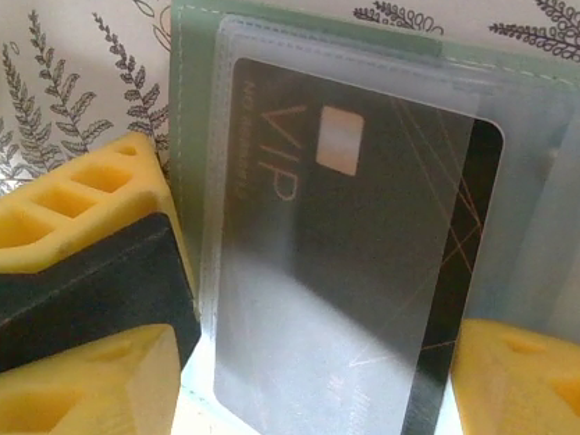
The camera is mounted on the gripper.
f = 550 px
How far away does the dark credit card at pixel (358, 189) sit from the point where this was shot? 9.8 cm
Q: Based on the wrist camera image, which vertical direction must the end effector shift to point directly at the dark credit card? up
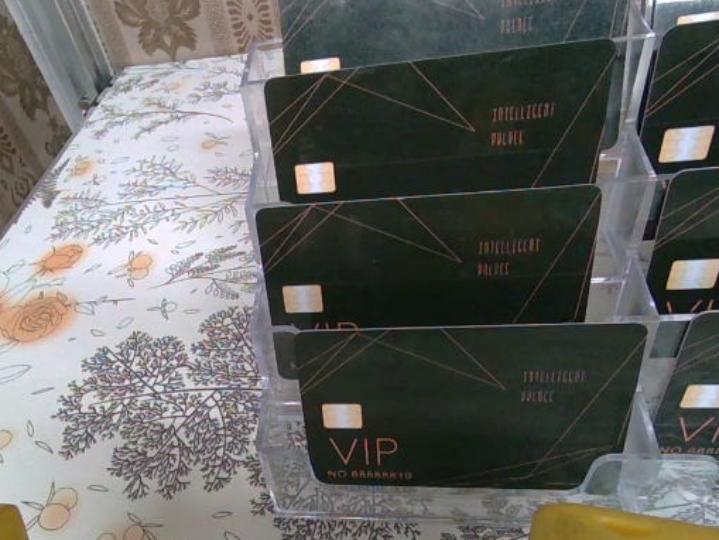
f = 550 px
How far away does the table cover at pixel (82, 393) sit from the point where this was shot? 21.4 cm
